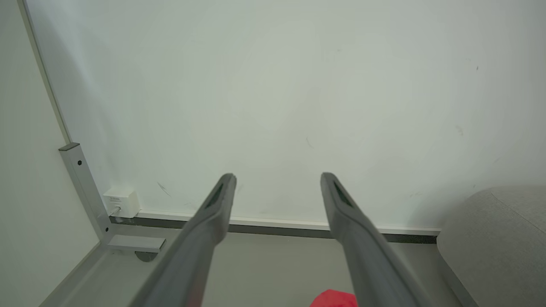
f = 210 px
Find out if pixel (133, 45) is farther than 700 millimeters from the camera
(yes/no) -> no
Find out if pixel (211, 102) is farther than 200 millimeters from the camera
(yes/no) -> yes
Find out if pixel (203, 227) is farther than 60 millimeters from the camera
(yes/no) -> yes
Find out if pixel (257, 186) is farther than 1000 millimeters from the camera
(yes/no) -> no
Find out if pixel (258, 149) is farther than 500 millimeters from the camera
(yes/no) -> yes
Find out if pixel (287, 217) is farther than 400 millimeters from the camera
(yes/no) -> yes
